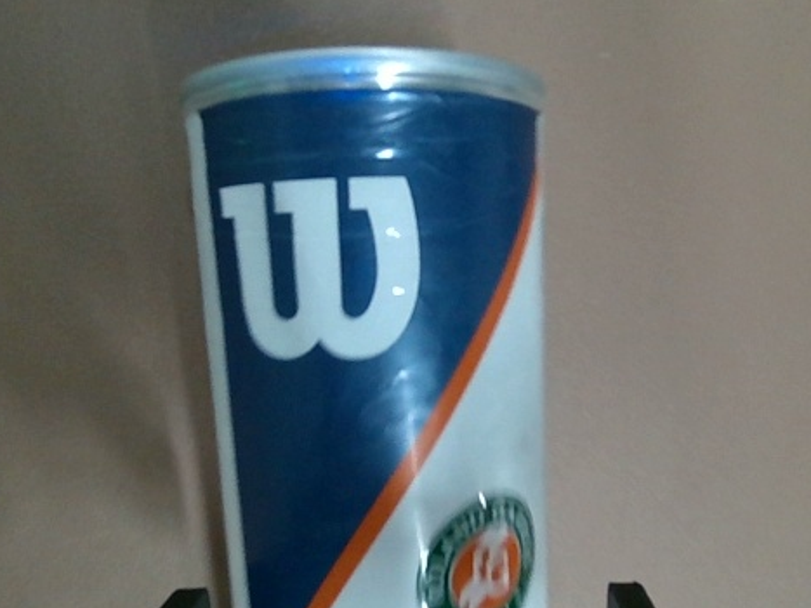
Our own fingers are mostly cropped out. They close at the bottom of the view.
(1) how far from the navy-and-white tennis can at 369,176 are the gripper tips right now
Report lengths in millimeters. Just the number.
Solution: 103
